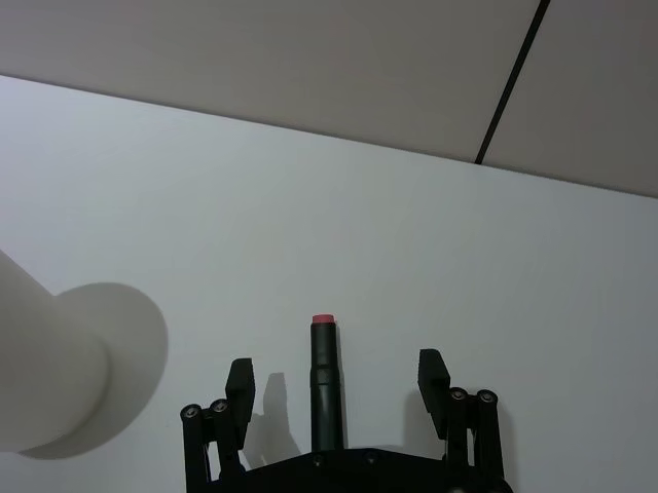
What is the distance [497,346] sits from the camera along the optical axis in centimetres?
22.8

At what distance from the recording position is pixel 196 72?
28.4 cm

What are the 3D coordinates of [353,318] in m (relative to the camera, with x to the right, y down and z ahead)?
(0.015, 0.042, 0.237)

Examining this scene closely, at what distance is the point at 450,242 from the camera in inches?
10.06

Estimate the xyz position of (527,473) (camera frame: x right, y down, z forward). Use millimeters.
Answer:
(99, 112, 198)

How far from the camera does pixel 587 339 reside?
0.23m

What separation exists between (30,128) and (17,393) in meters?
0.25

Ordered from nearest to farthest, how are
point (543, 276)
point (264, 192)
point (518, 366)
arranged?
point (518, 366)
point (543, 276)
point (264, 192)

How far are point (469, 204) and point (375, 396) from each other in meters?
0.14

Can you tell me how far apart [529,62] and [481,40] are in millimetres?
28

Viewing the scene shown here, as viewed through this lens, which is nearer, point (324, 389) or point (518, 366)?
point (324, 389)

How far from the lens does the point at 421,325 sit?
0.23m

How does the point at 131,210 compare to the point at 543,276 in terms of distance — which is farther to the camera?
the point at 131,210

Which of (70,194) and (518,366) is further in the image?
(70,194)

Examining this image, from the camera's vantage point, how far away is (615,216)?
25.7 cm

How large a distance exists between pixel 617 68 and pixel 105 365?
301 mm

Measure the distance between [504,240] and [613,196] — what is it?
0.08 meters

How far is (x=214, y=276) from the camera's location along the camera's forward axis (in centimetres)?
25.0

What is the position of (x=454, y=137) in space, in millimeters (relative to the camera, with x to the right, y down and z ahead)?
(85, -73, 268)

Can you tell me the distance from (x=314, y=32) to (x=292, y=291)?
15.1 centimetres

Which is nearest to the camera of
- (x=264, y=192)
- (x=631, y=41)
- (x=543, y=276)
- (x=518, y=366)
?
(x=631, y=41)

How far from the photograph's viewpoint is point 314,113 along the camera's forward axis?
0.937 ft

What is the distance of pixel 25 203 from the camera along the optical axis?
284mm
